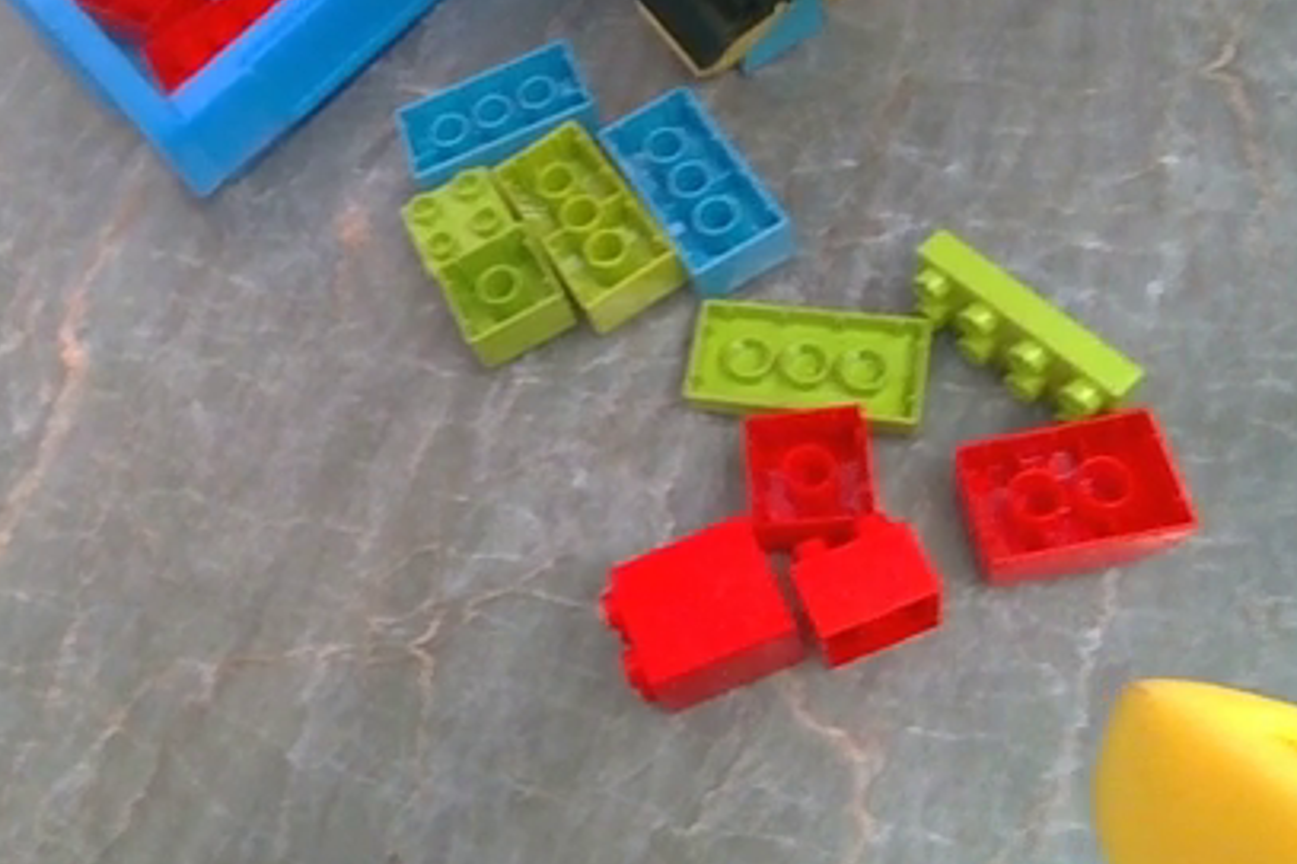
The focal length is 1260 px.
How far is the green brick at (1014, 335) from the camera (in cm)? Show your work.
True size ≈ 5.9 cm
Edges: (919, 266), (1113, 406)
Size in pixels = √((1113 − 919)² + (406 − 266)²) = 239 px
Distance from the camera = focal length × true size / size in pixels = 1260 × 5.9 / 239 = 31.1 cm
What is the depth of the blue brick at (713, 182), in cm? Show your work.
True size ≈ 3.2 cm
Edges: (656, 219), (745, 162)
Size in pixels = √((745 − 656)² + (219 − 162)²) = 106 px
Distance from the camera = focal length × true size / size in pixels = 1260 × 3.2 / 106 = 38.0 cm
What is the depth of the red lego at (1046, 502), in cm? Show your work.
True size ≈ 4.9 cm
Edges: (968, 519), (1177, 475)
Size in pixels = √((1177 − 968)² + (519 − 475)²) = 214 px
Distance from the camera = focal length × true size / size in pixels = 1260 × 4.9 / 214 = 28.9 cm
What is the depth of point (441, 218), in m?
0.408
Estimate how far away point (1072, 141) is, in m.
0.373
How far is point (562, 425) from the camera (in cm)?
37.8
